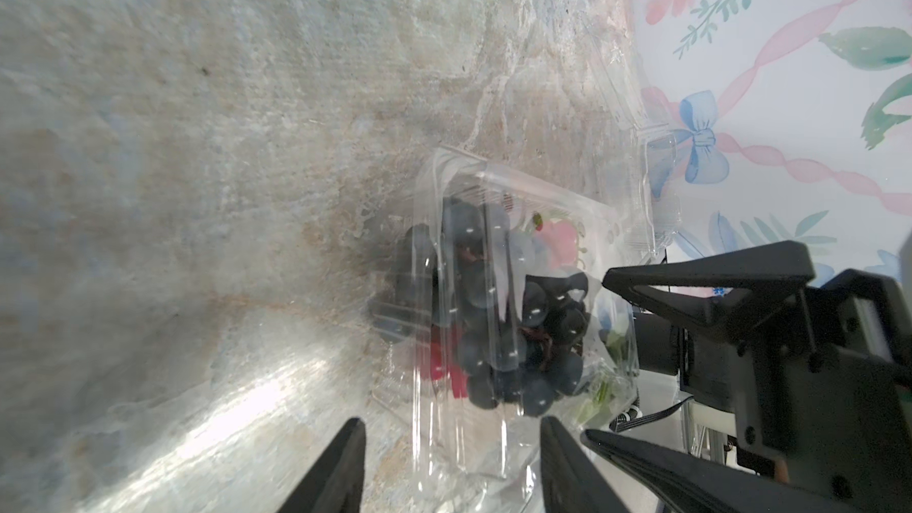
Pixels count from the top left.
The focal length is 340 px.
Prompt: Find the gripper displacement, left-right and up-down in the camera view, that aligns it with the container at 500,322. (Unit: mm) Answer in JSON. Positive means left and up.
Response: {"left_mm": -17, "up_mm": 1}

Prompt: What's the camera's distance to the container at 500,322 in mm? Answer in JSON.
Response: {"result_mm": 131}

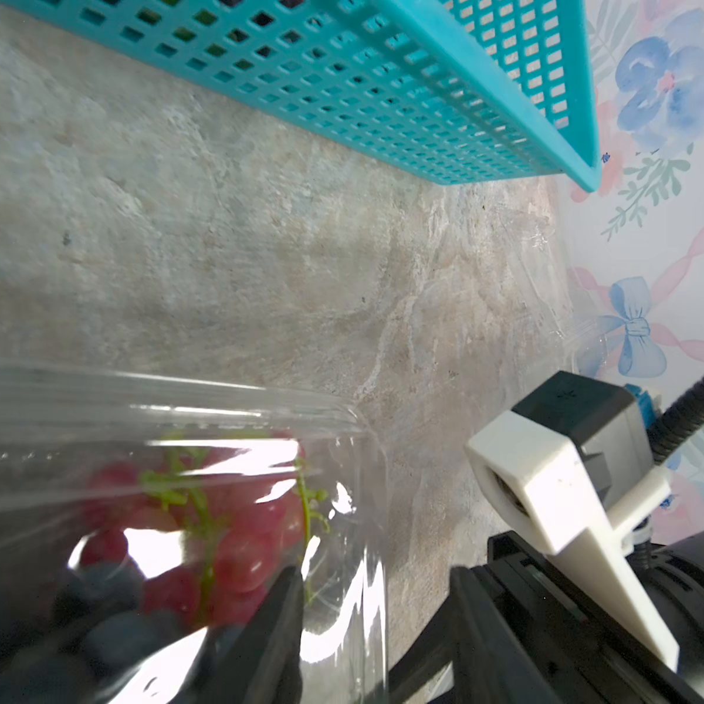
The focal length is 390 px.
Prompt: Find the gripper displacement, left-right and up-down in the camera view, that aligns it with the teal basket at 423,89. (Unit: mm) Answer in JSON. Positive means left and up.
Response: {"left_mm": -18, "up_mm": 106}

Prompt: What's the camera's distance to the teal basket in mm? Answer in JSON.
Response: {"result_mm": 152}

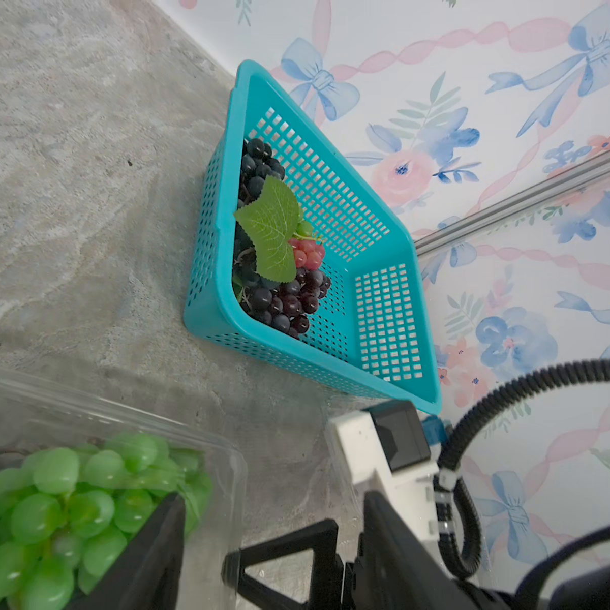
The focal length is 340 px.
Prompt: What's the camera's distance to the teal basket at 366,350 in mm? Answer in JSON.
Response: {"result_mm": 492}

